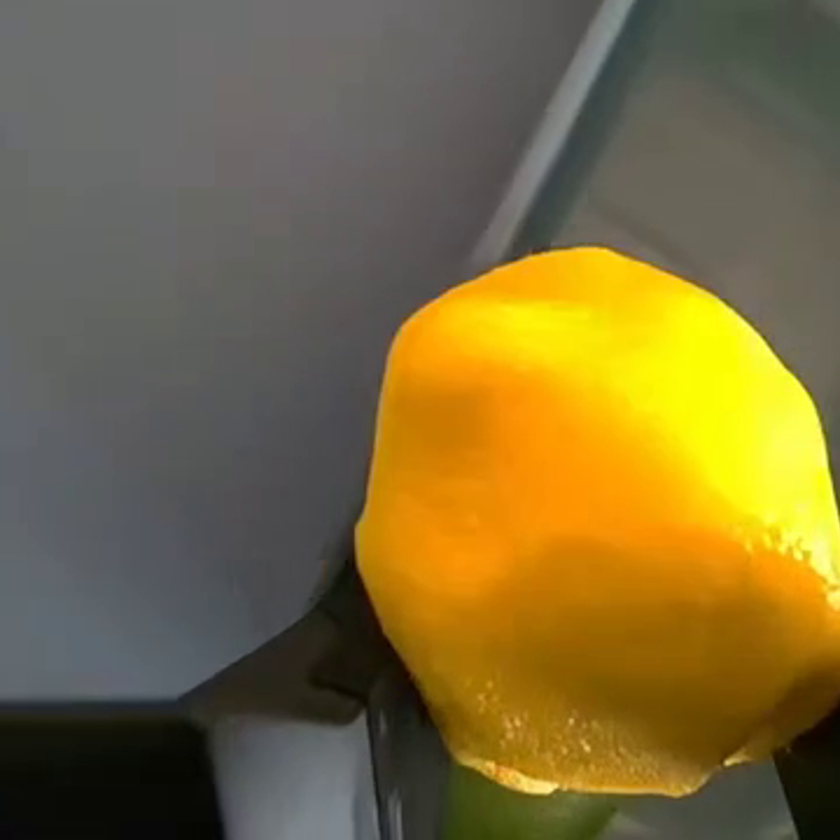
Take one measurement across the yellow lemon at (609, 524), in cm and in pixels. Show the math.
Physical size ≈ 4.7 cm
Edge pixels: (367, 585), (829, 470)
Size in the image = √((829 - 367)² + (585 - 470)²) = 476 px
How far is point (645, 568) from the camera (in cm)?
6.8
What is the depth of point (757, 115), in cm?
15.8
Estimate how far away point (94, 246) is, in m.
0.14
